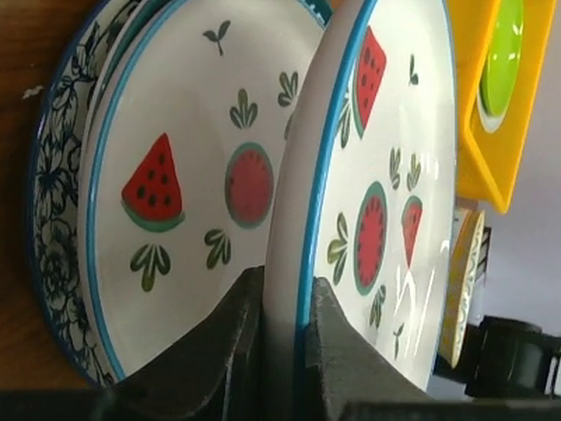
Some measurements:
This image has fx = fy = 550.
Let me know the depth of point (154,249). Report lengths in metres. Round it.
0.21 m.
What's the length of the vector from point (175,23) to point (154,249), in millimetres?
I get 84 mm.
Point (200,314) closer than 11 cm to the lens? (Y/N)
N
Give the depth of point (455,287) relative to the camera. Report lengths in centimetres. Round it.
It's about 36 cm away.
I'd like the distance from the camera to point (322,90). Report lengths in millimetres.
Point (322,90) sits about 119 mm away.
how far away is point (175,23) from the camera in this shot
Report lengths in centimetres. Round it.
20 cm, roughly.
